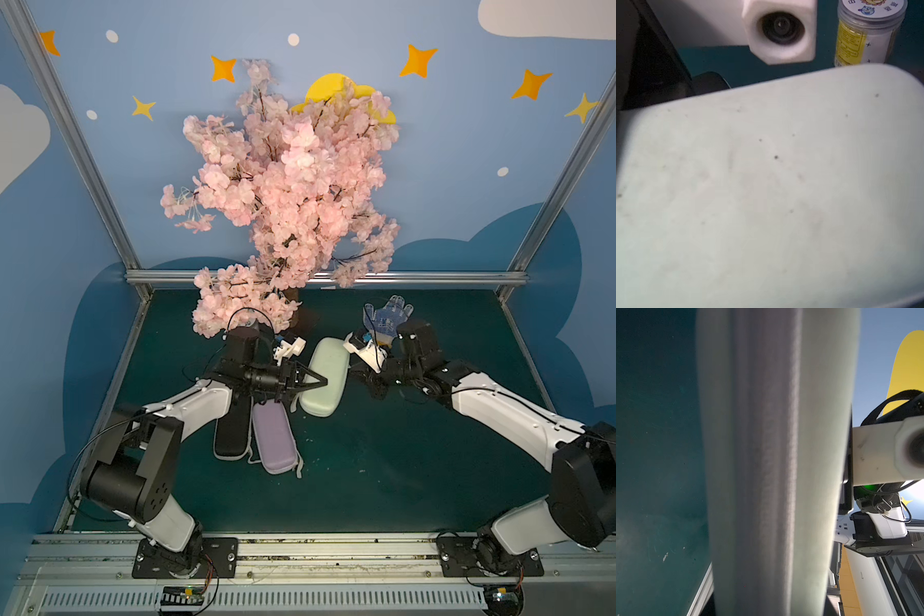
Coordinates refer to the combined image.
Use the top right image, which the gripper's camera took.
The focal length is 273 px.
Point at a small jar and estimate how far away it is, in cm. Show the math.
Location: (867, 24)
Edges: (838, 22), (900, 25)
Apparent size = sqrt((900 - 838)**2 + (25 - 22)**2) = 62 px
Physical size ~ 7.7 cm
Depth = focal length * physical size / apparent size = 273 * 7.7 / 62 = 33.9 cm
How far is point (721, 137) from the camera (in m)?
0.085
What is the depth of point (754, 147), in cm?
8.3
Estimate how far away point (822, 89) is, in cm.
9.0
